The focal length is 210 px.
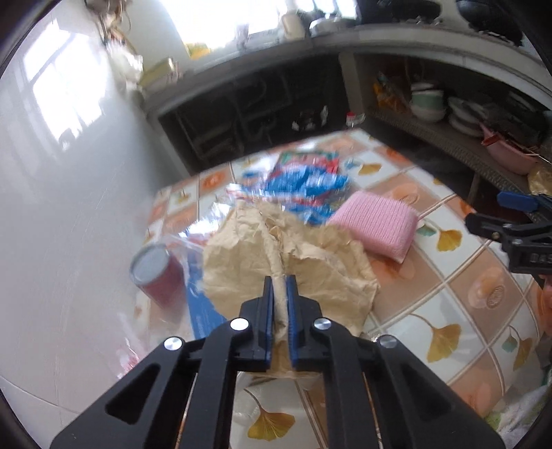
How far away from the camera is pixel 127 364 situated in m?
0.243

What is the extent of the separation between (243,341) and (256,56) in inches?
46.38

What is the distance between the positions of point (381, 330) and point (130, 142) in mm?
911

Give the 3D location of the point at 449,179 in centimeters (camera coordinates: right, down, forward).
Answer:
(94.0, -29.4, 84.0)

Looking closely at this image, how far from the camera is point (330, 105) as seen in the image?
1.210 metres

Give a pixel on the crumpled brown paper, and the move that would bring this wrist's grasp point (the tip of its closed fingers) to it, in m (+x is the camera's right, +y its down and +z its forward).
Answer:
(293, 262), offset (0.013, -0.014, 0.024)

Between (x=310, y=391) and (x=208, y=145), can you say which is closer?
(x=310, y=391)

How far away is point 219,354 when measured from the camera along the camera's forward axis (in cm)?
6.6

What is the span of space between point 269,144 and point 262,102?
316mm

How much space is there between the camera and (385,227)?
25.3cm

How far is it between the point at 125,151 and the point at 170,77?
576 millimetres

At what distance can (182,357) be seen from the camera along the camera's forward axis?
0.216 feet

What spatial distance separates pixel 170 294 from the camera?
247 millimetres

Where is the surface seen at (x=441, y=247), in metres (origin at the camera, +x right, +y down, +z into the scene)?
(0.229, 0.019, 0.229)

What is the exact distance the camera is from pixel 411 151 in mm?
1051

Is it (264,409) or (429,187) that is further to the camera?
(429,187)

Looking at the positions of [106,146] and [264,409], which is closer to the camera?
[264,409]

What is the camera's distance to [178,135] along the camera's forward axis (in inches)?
44.80
